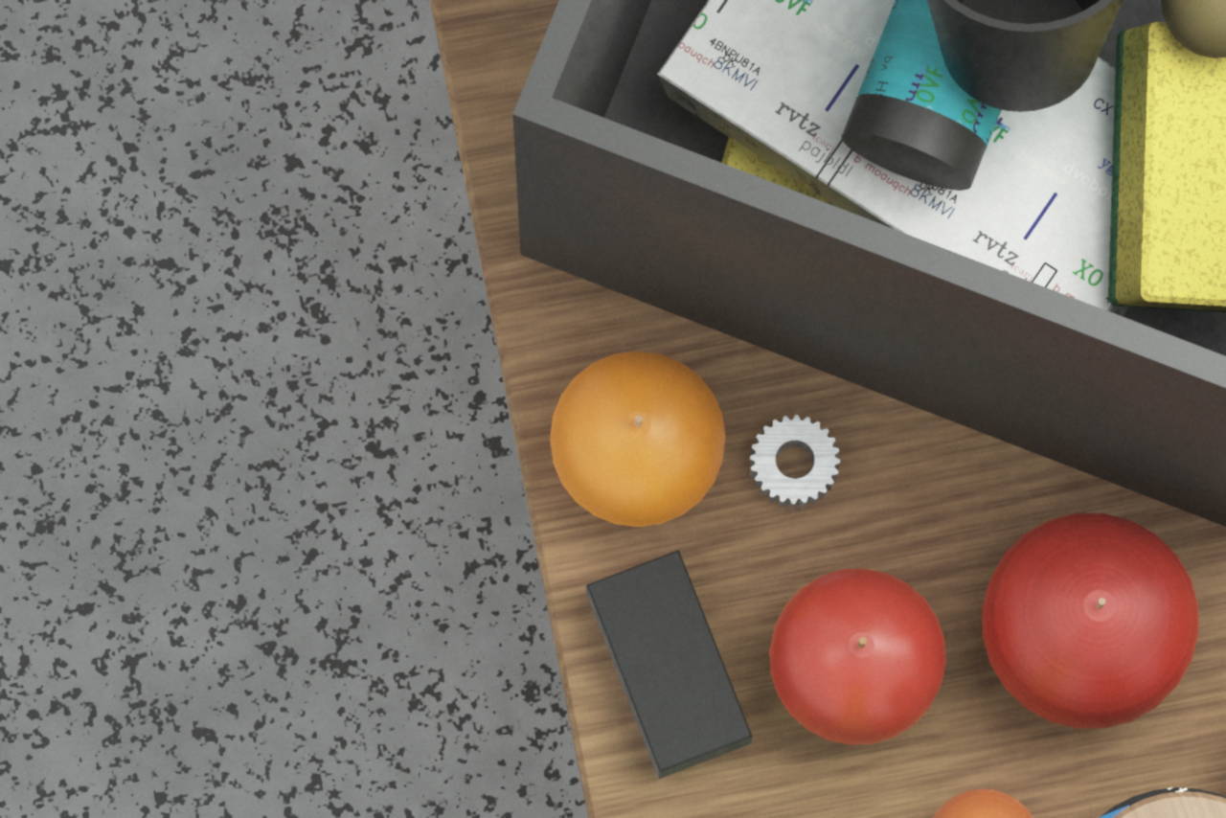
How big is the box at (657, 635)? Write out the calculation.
Actual size ≈ 7.6 cm
Opposite edges: (631, 567), (706, 760)
Size in pixels = sqrt((706 - 631)^2 + (760 - 567)^2) = 207 px
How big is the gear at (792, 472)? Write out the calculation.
Actual size ≈ 3.2 cm
Opposite edges: (787, 504), (801, 420)
Size in pixels = sqrt((801 - 787)^2 + (504 - 420)^2) = 85 px
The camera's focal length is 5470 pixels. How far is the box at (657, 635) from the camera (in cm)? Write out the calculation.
Depth = focal length * actual size / size in pixels = 5470 * 7.6 / 207 = 200.8 cm
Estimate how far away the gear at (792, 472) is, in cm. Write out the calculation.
Depth = focal length * actual size / size in pixels = 5470 * 3.2 / 85 = 205.9 cm
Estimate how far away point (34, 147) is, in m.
2.96
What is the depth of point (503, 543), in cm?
292.4
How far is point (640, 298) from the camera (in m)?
2.04
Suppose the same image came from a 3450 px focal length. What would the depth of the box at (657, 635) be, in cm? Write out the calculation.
Depth = focal length * actual size / size in pixels = 3450 * 7.6 / 207 = 126.7 cm
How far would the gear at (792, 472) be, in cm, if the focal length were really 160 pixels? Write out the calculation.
Depth = focal length * actual size / size in pixels = 160 * 3.2 / 85 = 6.0 cm
